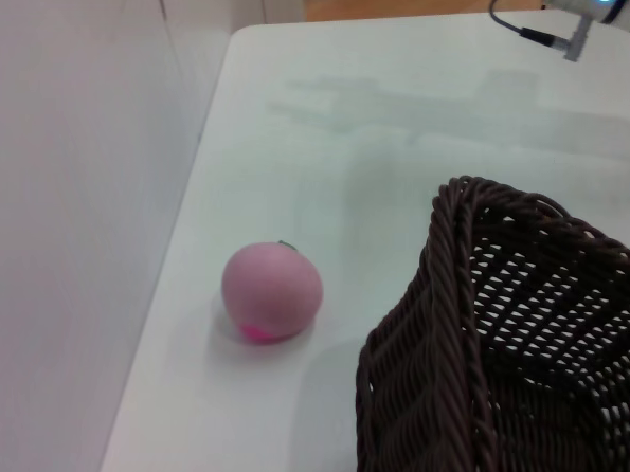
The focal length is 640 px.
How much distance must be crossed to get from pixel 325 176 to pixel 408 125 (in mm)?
105

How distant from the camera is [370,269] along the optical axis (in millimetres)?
493

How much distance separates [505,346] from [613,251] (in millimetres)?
102

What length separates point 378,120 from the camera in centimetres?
62.6

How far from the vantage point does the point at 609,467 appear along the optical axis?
0.396 metres

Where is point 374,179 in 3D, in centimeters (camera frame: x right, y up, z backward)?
(5.2, 5.0, -56.8)

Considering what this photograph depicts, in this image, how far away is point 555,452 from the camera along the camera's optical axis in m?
0.404

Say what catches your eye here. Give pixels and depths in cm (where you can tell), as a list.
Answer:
- peach (272, 293)
- table (409, 116): 62.7 cm

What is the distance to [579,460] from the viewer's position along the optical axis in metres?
0.402

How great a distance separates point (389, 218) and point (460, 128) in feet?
0.453

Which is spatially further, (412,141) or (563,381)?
(412,141)

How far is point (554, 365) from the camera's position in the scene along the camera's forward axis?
17.03 inches

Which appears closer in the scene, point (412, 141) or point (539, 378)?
point (539, 378)

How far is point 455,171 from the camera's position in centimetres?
56.8

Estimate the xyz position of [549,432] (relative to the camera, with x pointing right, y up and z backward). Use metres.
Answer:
(0.148, -0.125, -0.412)

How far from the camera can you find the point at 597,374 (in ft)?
1.375

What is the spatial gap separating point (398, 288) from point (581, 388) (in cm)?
13.9
